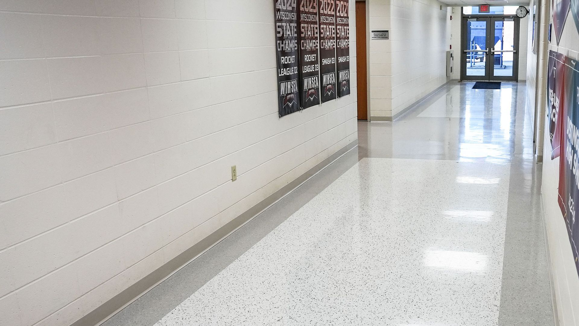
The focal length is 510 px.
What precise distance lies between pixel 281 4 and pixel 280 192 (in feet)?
6.12

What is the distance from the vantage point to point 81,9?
2750mm

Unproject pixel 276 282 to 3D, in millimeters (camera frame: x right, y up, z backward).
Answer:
(-82, -778, -3342)

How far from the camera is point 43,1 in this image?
2.53 m

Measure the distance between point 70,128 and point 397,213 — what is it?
9.50 feet

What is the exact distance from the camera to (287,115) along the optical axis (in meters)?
5.28

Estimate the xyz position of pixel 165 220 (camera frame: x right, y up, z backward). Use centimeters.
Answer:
(-85, -39, -350)

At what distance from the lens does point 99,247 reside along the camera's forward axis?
9.62 feet

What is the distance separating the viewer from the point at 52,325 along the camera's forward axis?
265 cm

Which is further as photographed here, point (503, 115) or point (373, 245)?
point (503, 115)

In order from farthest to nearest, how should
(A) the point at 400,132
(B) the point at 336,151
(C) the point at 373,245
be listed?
(A) the point at 400,132 → (B) the point at 336,151 → (C) the point at 373,245

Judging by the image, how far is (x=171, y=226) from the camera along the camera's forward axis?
141 inches

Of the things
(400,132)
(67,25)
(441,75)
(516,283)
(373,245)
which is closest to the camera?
(67,25)

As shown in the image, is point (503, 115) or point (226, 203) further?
point (503, 115)

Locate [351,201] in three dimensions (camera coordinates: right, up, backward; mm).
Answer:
(607, -377, -5008)

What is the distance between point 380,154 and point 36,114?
513cm

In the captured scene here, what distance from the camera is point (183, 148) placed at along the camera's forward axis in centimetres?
365

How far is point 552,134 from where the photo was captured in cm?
319

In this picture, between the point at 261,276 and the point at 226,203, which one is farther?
the point at 226,203

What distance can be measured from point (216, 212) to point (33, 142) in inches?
71.8

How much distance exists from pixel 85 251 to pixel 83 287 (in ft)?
0.64

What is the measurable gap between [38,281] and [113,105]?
1.05m

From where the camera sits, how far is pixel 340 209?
4793 mm
